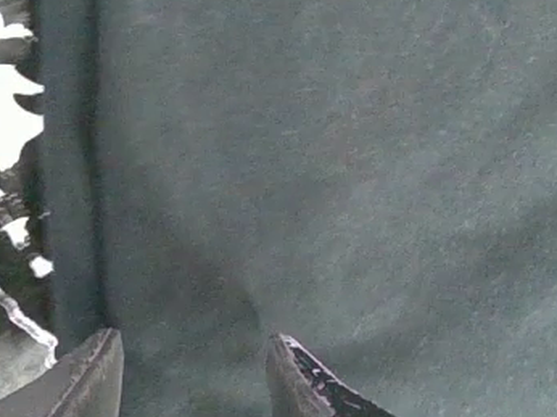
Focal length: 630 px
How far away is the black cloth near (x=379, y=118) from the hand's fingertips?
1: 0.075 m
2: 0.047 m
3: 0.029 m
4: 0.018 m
1

